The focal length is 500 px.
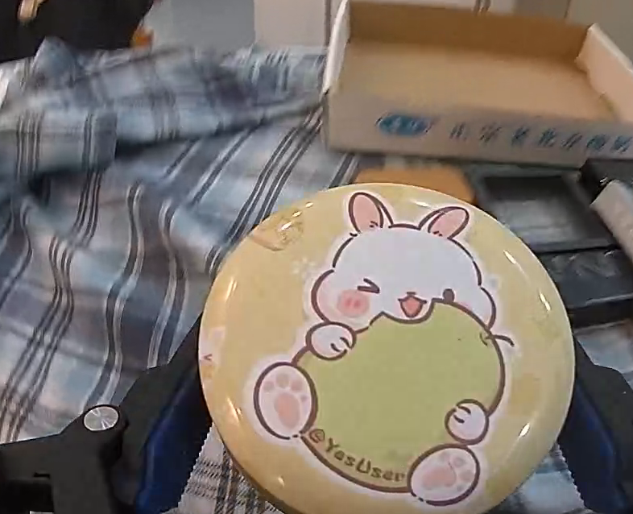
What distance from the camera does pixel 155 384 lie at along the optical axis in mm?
91

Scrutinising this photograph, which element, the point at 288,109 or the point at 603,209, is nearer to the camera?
the point at 603,209

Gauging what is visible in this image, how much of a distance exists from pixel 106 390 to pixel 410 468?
0.15 meters

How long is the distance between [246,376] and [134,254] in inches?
7.04

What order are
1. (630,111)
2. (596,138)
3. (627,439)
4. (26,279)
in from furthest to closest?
1. (630,111)
2. (596,138)
3. (26,279)
4. (627,439)

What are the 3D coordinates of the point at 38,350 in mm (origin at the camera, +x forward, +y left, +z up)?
(199, 127, -46)

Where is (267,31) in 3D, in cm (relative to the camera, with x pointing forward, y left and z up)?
(164.0, 19.1, 79.9)

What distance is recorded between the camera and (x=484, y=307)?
8.7 centimetres

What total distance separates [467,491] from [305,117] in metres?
0.30

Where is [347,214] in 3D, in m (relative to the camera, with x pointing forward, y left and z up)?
(0.098, -0.006, 0.008)

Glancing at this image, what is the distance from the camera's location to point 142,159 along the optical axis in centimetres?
30.1

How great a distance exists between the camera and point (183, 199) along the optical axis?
0.27m

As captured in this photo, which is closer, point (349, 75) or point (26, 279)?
point (26, 279)

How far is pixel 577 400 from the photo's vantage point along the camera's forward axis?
82 mm

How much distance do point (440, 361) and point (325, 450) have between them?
2.5cm

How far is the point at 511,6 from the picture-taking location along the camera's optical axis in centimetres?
150.1

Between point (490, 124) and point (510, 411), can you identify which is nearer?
point (510, 411)

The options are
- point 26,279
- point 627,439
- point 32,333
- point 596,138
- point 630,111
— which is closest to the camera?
point 627,439

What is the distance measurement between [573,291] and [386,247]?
148mm

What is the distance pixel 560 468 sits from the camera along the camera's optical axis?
15.9 cm

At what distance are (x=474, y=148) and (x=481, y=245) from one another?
0.700ft

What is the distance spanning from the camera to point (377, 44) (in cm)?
40.1

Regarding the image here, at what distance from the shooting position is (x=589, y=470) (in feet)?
0.24
